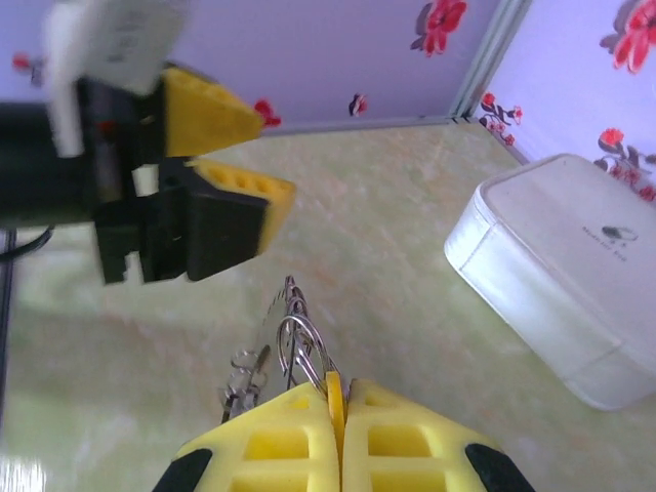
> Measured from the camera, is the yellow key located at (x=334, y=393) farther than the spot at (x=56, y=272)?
no
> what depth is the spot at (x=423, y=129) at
roughly 0.679 m
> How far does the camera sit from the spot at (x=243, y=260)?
roughly 0.200 m
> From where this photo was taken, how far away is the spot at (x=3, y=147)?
roughly 0.156 m
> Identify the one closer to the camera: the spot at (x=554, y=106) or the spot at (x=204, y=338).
the spot at (x=204, y=338)
